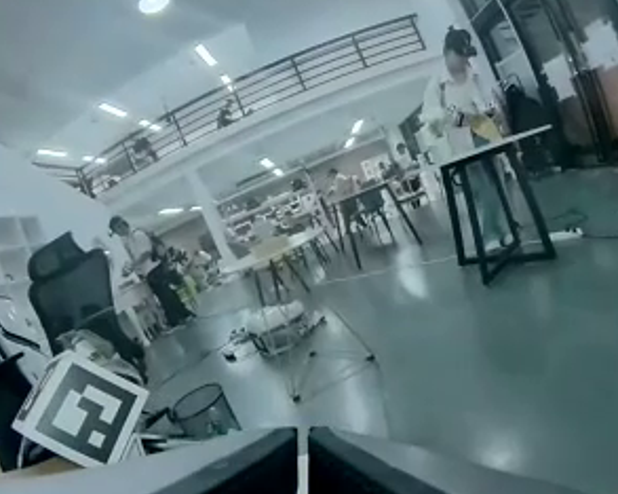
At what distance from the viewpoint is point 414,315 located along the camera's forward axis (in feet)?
5.798

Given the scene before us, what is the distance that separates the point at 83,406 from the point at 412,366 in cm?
135.4

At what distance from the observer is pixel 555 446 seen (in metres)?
0.640

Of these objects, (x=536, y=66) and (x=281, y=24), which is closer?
(x=536, y=66)

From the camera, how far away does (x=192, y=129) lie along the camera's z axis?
18.822 ft

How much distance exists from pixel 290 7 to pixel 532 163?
211.07 inches

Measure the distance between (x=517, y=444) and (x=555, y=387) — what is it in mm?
265

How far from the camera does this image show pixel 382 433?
3.243 ft

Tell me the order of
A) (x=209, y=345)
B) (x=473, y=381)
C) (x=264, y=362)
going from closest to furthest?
(x=473, y=381), (x=264, y=362), (x=209, y=345)

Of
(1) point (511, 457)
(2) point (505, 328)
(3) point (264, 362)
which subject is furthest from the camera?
(3) point (264, 362)

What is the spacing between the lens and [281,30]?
573.0cm

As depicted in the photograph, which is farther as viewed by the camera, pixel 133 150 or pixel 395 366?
pixel 133 150

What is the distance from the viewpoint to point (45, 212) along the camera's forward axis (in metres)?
3.170

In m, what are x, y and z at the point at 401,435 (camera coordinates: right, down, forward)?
(0.316, 0.631, 0.943)

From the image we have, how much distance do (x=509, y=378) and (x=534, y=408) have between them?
0.175 m

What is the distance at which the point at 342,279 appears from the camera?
310.9cm

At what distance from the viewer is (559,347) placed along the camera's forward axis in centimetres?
98.6

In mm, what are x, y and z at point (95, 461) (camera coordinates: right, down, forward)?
(-133, 131, 150)

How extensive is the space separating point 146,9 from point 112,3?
608mm

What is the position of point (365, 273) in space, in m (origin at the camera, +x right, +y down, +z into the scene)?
(0.544, 0.249, 3.003)

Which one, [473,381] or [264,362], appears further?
[264,362]

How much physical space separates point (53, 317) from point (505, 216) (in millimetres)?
2868

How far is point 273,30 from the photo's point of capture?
5.746 m
